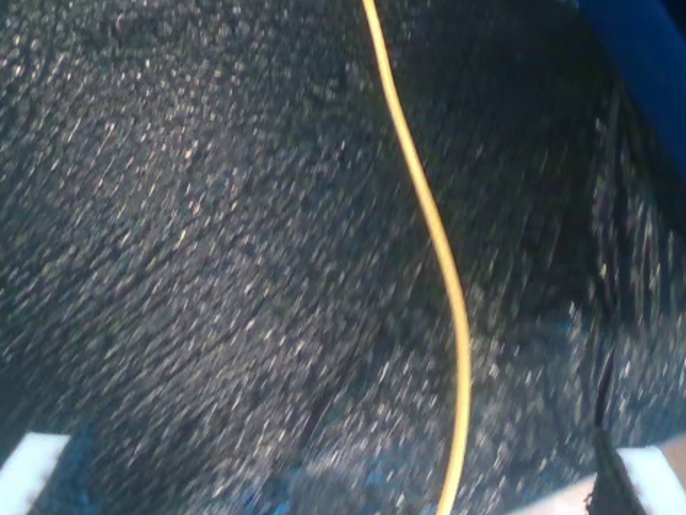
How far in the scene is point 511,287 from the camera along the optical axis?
0.45 m

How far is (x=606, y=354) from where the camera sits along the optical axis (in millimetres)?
432

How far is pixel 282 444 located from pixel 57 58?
25.5 centimetres

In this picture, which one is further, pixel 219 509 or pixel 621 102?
pixel 621 102

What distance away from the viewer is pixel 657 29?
0.53m

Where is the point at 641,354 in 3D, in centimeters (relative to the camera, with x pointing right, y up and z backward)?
(14.6, -4.7, -43.4)

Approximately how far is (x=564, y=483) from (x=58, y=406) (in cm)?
24.4

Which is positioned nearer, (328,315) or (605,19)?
(328,315)

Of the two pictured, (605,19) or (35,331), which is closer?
(35,331)

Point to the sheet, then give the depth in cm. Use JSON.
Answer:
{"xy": [163, 253], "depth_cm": 46.1}

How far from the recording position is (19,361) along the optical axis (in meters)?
0.44

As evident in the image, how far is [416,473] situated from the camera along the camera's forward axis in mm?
416

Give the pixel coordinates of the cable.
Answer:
[432, 225]

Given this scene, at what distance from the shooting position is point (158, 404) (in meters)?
0.43

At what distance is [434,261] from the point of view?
455mm

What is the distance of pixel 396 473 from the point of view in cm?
41.6

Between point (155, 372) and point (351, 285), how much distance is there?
0.347 feet

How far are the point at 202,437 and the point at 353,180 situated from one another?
6.21 inches

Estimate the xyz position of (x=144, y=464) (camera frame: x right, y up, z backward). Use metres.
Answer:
(-0.093, -0.097, -0.417)
